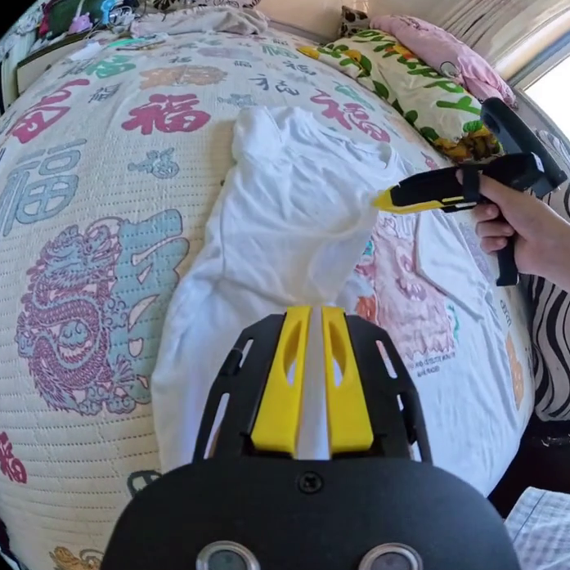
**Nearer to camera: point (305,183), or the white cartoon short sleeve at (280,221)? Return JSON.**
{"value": "white cartoon short sleeve at (280,221)"}

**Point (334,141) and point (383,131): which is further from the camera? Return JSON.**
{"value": "point (383,131)"}

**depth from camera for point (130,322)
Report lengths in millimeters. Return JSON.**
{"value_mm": 186}

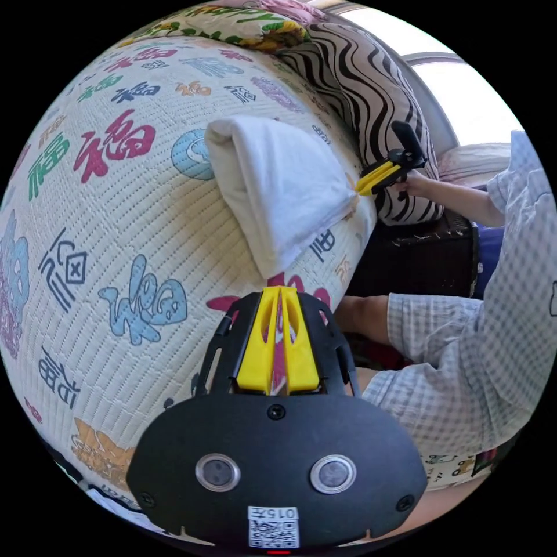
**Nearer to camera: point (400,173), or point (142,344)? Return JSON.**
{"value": "point (142,344)"}

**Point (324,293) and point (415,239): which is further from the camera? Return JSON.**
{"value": "point (415,239)"}

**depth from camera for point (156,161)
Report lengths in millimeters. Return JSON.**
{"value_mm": 121}

